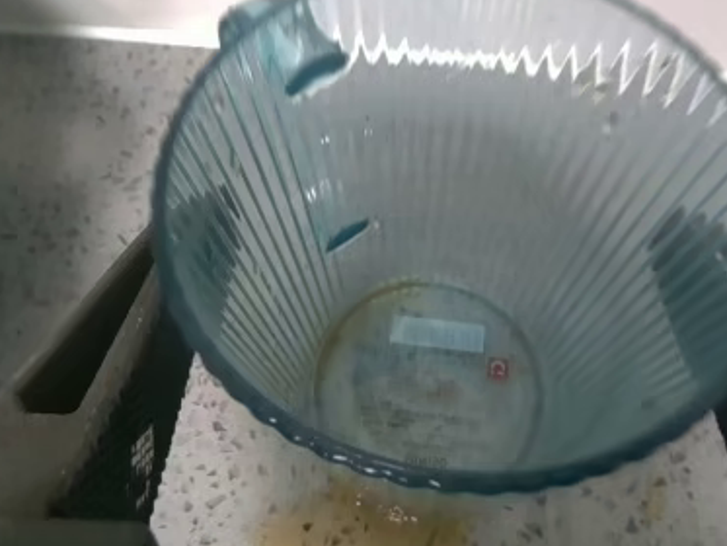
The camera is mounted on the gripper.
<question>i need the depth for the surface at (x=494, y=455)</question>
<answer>About 165 millimetres.</answer>
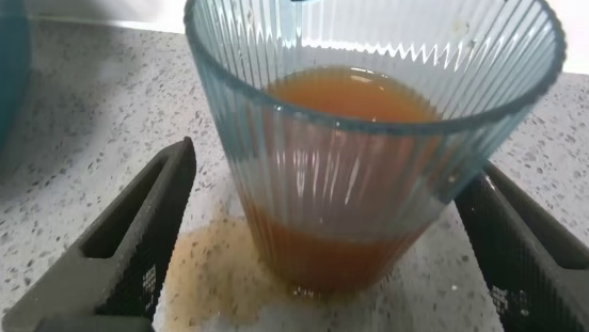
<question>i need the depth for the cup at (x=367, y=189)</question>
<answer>About 72 millimetres.</answer>
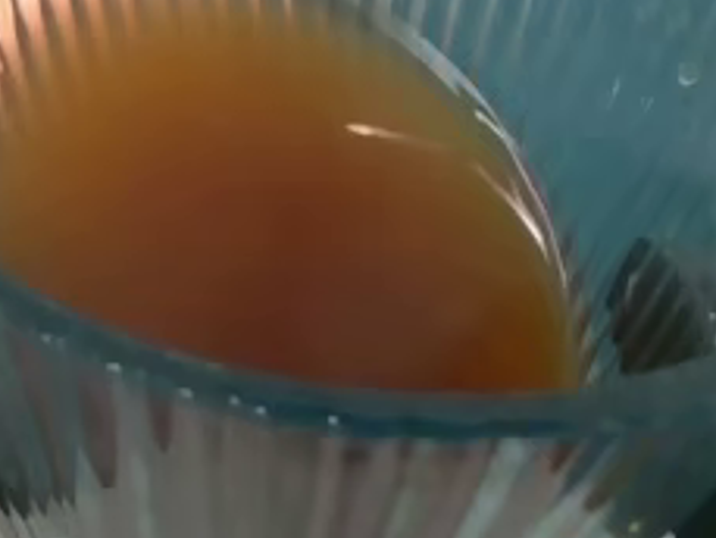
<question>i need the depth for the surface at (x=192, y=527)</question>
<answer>About 68 millimetres.</answer>
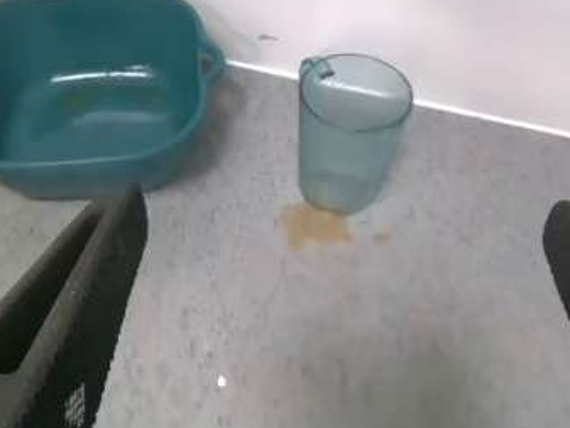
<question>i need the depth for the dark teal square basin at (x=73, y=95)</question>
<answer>About 538 millimetres.</answer>
